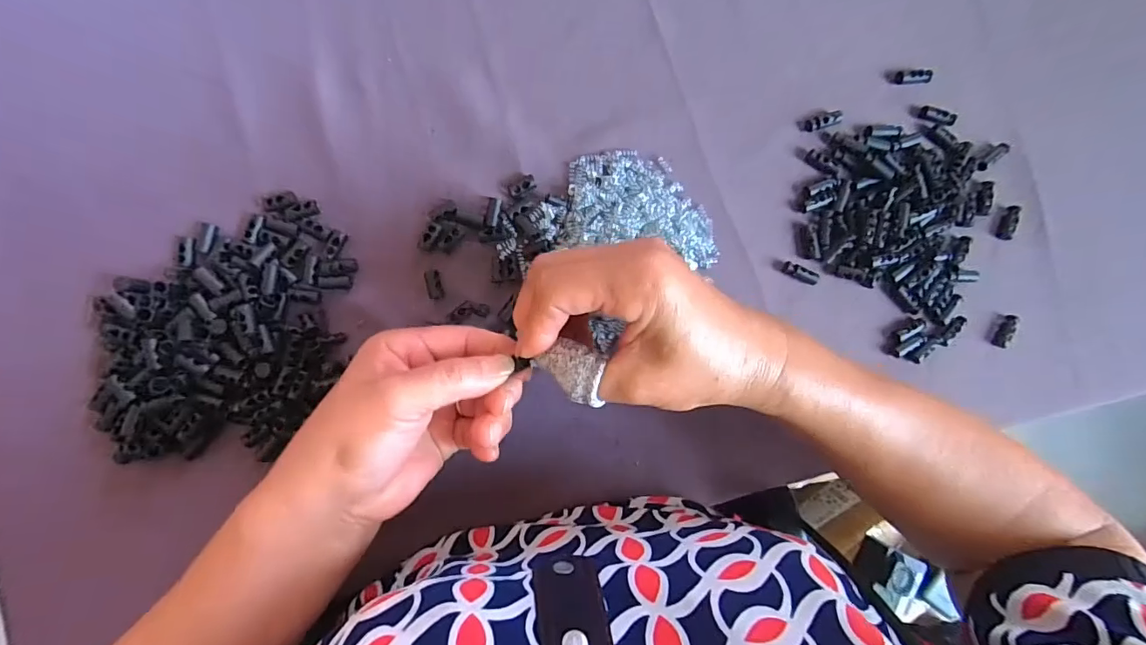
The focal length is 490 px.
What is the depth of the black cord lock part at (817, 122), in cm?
34.5
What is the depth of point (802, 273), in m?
0.339
